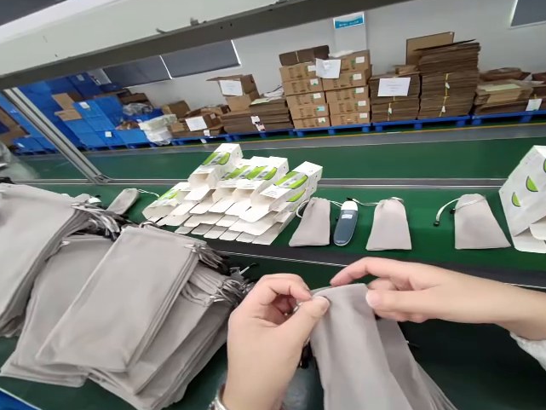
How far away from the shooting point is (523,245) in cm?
41.2

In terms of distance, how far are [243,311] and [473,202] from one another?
52.0cm

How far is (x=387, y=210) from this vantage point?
0.541 meters

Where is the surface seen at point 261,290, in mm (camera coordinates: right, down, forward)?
(-9, 99, 232)

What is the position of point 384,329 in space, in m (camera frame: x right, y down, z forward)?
(0.120, 0.179, 0.268)

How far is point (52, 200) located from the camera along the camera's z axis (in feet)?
1.148

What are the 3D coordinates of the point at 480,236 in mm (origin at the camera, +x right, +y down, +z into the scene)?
(361, 72, 423)

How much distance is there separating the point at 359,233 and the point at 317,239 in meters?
0.091

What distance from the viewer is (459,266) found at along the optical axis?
39.5 centimetres

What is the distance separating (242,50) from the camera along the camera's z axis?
4.596 m

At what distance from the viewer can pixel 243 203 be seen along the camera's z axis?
607 mm

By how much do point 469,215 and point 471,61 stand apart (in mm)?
2928

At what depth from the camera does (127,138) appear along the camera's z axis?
518.6 cm

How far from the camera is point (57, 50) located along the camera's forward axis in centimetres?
39.4

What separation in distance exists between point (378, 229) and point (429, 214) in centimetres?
14.0

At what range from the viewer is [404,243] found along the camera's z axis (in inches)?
17.76

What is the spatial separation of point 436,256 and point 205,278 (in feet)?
1.239
